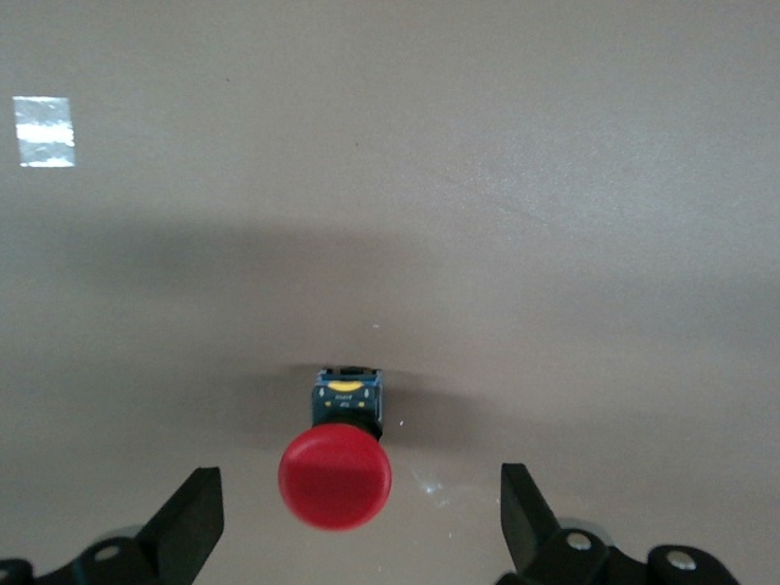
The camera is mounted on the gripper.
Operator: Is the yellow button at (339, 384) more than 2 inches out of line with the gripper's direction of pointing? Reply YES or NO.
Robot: NO
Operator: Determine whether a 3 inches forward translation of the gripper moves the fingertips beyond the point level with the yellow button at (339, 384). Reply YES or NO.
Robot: YES
